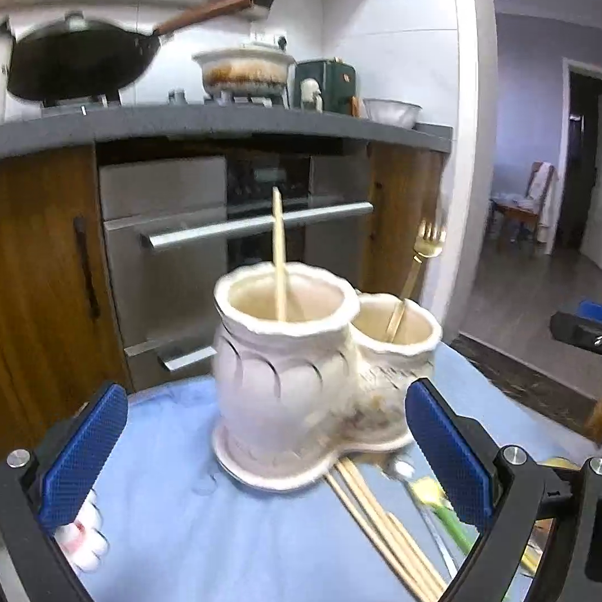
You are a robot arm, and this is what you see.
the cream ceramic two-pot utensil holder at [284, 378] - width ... 88 mm
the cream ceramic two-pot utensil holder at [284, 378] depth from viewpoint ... 183 mm
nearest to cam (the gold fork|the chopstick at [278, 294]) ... the chopstick
